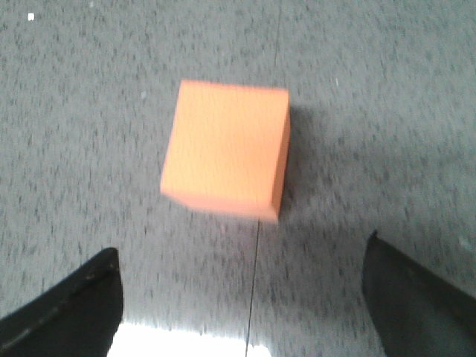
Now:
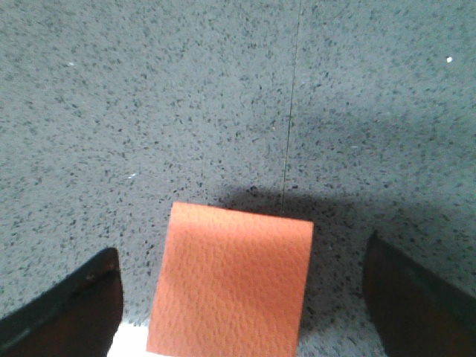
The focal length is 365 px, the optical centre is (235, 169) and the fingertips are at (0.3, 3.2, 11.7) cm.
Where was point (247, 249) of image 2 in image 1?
[238, 114]
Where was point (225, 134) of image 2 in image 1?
[222, 60]
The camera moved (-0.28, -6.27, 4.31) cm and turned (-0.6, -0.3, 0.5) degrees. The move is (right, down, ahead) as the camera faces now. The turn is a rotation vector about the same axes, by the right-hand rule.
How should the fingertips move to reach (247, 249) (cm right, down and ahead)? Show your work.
In image 1: (238, 114)
Lens distortion: small
Without the rotation = (238, 114) rotated by (0.6, 0.3, -0.5) degrees = (239, 110)
Disparity in y = 110 − 249 = -139 px
Pixels from centre = 110 − 169 = -59 px
Depth = (focal length × move down − pixels from centre × move ahead) ÷ disparity = (365 × (-6.27) − (-59) × 4.31) ÷ (-139) = (-2288.55 − (-254.29)) ÷ (-139) = -2034.26 ÷ (-139) = 14.6 cm
Right of the camera = (x − centre x) × depth ÷ focal length = (247 − 235) × 14.6 ÷ 365 = 0.5 cm
Down from the camera = (y − centre y) × depth ÷ focal length = (249 − 169) × 14.6 ÷ 365 = 3.2 cm
From the fingertips = (right, down, depth) − fingertips = (0.5, 3.2, 14.6) − (0.3, 3.2, 11.7) = (0.2, 0.0, 2.9) cm
Between the fingers? no
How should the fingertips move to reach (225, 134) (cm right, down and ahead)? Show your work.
In image 1: (222, 60)
Lens distortion: small
Without the rotation = (222, 60) rotated by (0.6, 0.3, -0.5) degrees = (223, 56)
Disparity in y = 56 − 134 = -78 px
Pixels from centre = 56 − 169 = -113 px
Depth = (focal length × move down − pixels from centre × move ahead) ÷ disparity = (365 × (-6.27) − (-113) × 4.31) ÷ (-78) = (-2288.55 − (-487.03)) ÷ (-78) = -1801.52 ÷ (-78) = 23.1 cm
Right of the camera = (x − centre x) × depth ÷ focal length = (225 − 235) × 23.1 ÷ 365 = -0.6 cm
Down from the camera = (y − centre y) × depth ÷ focal length = (134 − 169) × 23.1 ÷ 365 = -2.2 cm
From the fingertips = (right, down, depth) − fingertips = (-0.6, -2.2, 23.1) − (0.3, 3.2, 11.7) = (-0.9, -5.4, 11.4) cm
Between the fingers? no
